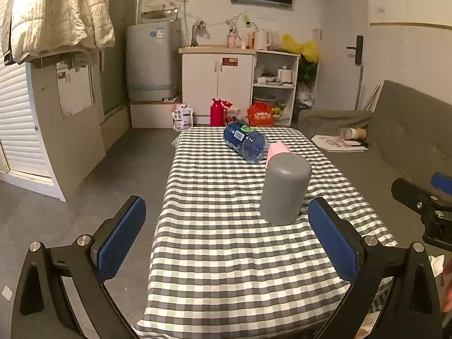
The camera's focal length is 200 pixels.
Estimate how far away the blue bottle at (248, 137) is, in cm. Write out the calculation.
Actual size: about 6.6 cm
Endpoints: (237, 152), (255, 130)
Apparent size = sqrt((255 - 237)^2 + (152 - 130)^2) = 28 px
Depth = focal length * actual size / apparent size = 200 * 6.6 / 28 = 47.1 cm
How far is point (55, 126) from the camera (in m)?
0.82
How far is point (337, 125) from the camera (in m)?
1.15
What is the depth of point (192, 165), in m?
0.45
